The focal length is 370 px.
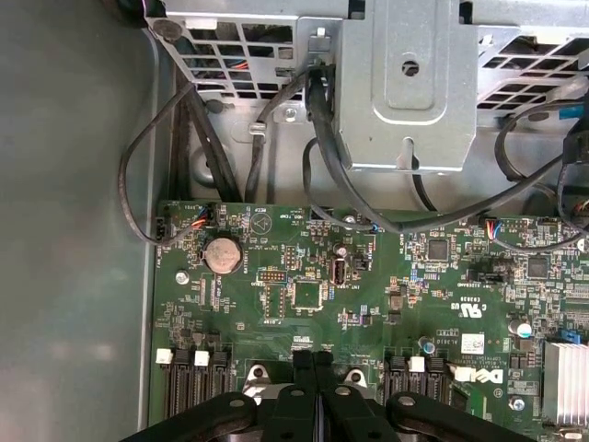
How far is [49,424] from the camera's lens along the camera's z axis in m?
0.128

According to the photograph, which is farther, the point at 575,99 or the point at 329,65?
the point at 575,99

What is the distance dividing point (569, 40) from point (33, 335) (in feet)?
0.716

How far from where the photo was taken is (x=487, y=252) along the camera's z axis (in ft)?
0.684

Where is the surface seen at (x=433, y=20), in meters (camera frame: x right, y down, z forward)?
(0.050, -0.073, 0.129)

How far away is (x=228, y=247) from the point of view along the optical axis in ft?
0.669

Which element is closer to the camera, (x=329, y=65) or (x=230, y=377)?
(x=329, y=65)

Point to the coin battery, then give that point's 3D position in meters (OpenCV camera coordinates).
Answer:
(222,254), at (-0.039, 0.016, 0.204)

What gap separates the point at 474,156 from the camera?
0.732ft

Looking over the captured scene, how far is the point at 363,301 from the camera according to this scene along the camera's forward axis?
209 mm

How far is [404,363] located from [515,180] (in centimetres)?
11.7

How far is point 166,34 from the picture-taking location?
14.3cm

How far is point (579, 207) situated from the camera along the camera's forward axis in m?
0.205

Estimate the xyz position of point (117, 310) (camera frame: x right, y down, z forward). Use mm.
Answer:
(-84, 41, 174)

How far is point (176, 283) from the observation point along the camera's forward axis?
0.210m

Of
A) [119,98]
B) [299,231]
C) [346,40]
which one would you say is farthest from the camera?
[299,231]

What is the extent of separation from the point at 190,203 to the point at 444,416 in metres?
0.163

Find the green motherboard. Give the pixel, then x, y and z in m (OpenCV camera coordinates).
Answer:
(304, 294), at (0.007, 0.039, 0.209)

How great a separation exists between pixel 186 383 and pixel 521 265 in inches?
7.98
